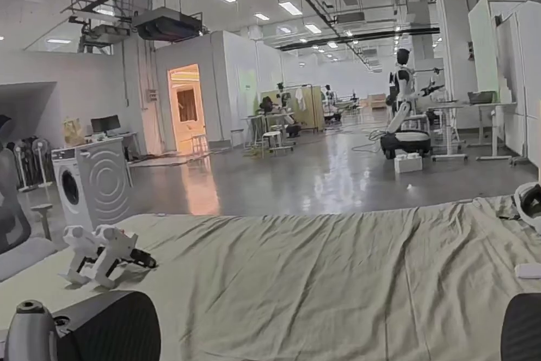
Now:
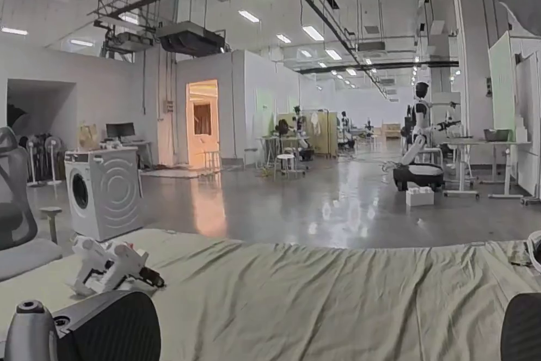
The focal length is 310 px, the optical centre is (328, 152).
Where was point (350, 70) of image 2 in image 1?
[331, 43]
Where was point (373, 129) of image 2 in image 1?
[358, 101]
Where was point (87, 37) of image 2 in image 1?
[63, 34]
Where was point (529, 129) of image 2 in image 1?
[513, 90]
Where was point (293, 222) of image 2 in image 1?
[285, 198]
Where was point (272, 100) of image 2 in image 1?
[255, 79]
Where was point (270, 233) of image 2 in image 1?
[262, 211]
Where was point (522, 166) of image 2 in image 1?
[508, 127]
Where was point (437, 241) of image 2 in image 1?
[426, 202]
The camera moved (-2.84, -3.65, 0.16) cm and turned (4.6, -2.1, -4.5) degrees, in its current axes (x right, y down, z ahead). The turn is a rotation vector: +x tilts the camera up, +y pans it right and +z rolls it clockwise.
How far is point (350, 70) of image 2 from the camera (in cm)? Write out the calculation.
Same point in image 1: (331, 43)
Lens distortion: small
With the camera's turn undone = (331, 43) rotated by (-4.6, 2.1, 4.5) degrees = (350, 71)
Parallax in y = 71 − 70 = 1 px, too small to triangulate
Depth by eye ≈ 746.1 cm
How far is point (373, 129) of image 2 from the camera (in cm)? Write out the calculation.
Same point in image 1: (358, 101)
Lens distortion: small
With the camera's turn undone = (358, 101) rotated by (-4.6, 2.1, 4.5) degrees = (372, 129)
Parallax in x = 372 − 373 = -1 px, too small to triangulate
Depth by eye ≈ 730.9 cm
